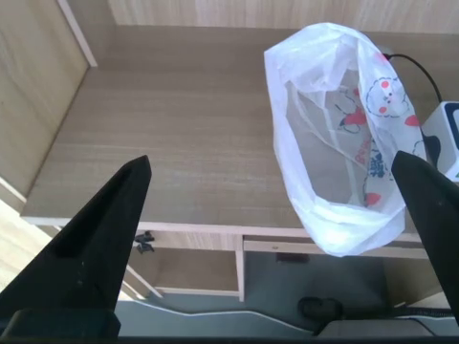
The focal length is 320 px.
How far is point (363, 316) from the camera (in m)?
1.04
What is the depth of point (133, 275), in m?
0.87
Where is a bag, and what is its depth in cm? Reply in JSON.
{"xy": [346, 122], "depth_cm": 54.5}
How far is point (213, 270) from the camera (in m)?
1.01
